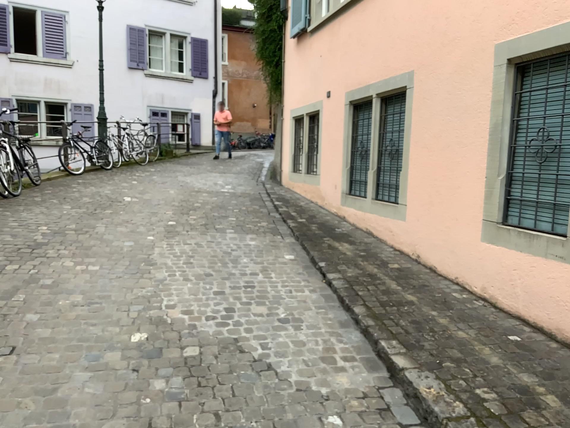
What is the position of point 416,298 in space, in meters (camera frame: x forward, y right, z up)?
(3.48, 0.99, -0.61)

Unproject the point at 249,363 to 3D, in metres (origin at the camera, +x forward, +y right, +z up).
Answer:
(2.64, -0.17, -0.82)

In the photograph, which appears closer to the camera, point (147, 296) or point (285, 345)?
point (285, 345)

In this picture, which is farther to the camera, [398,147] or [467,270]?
[398,147]

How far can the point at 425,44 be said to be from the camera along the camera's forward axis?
414 centimetres

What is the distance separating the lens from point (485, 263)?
3.43 metres

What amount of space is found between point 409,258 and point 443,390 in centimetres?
221

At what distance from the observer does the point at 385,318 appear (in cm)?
314

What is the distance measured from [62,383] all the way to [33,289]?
1249 millimetres

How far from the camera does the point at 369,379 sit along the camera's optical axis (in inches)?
101

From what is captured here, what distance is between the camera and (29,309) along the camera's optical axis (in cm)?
305

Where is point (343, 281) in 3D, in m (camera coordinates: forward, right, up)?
(3.88, 0.51, -0.54)

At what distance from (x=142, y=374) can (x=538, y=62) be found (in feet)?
9.96

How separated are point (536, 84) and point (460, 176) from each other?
0.84 metres

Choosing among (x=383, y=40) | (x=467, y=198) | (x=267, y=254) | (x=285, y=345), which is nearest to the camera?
(x=285, y=345)

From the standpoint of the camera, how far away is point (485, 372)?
8.27ft

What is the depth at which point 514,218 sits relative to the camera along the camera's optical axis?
3.23 meters

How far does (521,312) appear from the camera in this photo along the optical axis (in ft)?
10.2

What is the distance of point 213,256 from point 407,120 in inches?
86.4

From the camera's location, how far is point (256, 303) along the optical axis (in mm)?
3430

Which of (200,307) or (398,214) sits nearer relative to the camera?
(200,307)

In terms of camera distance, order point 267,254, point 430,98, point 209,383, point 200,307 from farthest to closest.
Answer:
point 267,254
point 430,98
point 200,307
point 209,383

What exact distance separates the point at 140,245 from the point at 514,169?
3.30 metres
